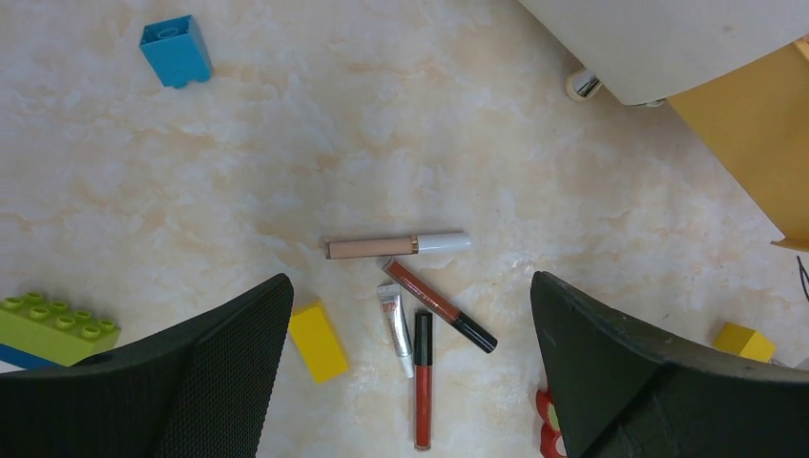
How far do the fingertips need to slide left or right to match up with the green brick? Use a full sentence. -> Seen from the wrist camera, the green brick is offset from the fingertips by 221 mm left.
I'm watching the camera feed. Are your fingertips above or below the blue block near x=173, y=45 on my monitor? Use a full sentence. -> The fingertips appear below the blue block near x=173, y=45 in the photo.
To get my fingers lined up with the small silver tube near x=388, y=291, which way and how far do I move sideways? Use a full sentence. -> To be in line with the small silver tube, the fingertips should slide 17 mm left.
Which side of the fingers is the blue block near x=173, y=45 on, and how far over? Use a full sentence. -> Compared with the fingertips, the blue block near x=173, y=45 sits off to the side by 149 mm left.
